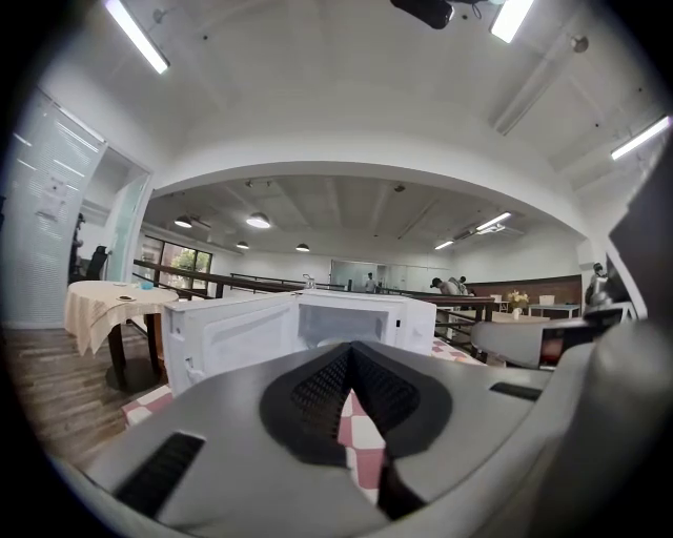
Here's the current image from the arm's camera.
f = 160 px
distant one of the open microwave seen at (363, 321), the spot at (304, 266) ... the spot at (304, 266)
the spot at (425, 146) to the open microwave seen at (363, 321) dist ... 5.7 feet
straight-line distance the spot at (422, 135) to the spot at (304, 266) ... 12.6 feet
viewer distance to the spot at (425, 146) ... 4.2 feet
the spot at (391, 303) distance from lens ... 1.5 feet
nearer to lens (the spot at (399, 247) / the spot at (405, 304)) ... the spot at (405, 304)
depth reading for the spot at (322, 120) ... 4.5 feet
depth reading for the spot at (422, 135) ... 4.2 feet
